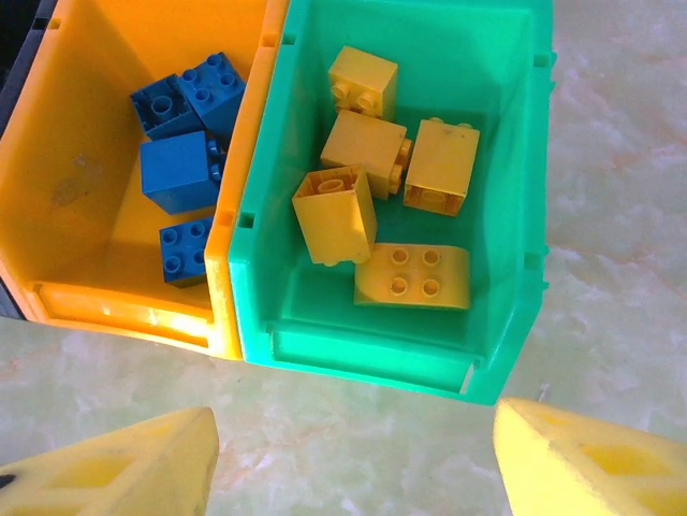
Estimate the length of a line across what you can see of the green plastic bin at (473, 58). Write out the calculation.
Real size ~ 12.0 cm
Opposite edges: (245, 191), (544, 203)
Size in pixels = sqrt((544 - 245)**2 + (203 - 191)**2) = 299 px
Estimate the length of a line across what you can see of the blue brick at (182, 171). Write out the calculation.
Real size ~ 4.3 cm
Opposite edges: (175, 136), (191, 210)
Size in pixels = sqrt((191 - 175)**2 + (210 - 136)**2) = 76 px
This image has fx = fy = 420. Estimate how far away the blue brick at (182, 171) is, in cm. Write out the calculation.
Distance from the camera = focal length * real size / size in pixels = 420 * 4.3 / 76 = 23.8 cm
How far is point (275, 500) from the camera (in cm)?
21.6
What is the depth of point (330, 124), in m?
0.243
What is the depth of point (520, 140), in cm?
17.5
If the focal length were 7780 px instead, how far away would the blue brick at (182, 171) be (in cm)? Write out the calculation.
Distance from the camera = focal length * real size / size in pixels = 7780 * 4.3 / 76 = 440.2 cm
